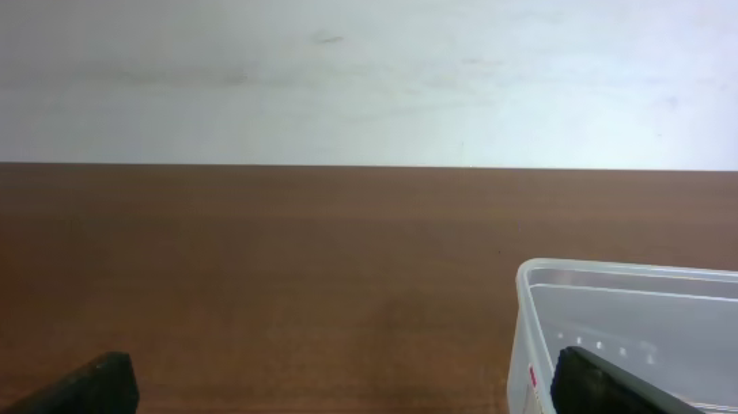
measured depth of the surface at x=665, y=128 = 0.62 m
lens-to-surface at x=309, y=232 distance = 0.47 m
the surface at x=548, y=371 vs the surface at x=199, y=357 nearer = the surface at x=548, y=371
